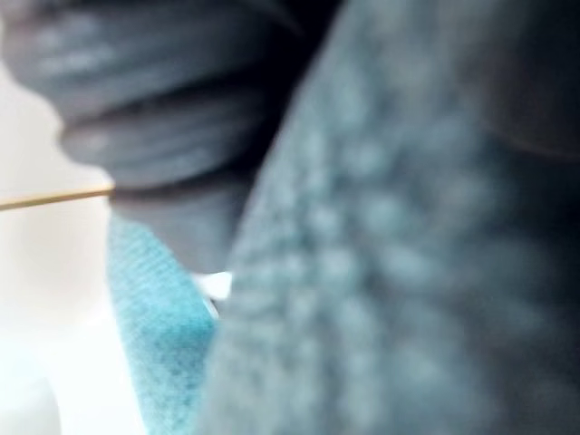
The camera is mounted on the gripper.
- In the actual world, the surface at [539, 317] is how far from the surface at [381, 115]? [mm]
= 33
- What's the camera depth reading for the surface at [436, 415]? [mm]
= 37
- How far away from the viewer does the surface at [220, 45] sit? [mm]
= 43
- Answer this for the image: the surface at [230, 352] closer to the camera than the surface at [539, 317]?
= No
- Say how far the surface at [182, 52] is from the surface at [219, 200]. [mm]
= 26
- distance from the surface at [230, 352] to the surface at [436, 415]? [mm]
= 42
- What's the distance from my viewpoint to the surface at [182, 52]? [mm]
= 42
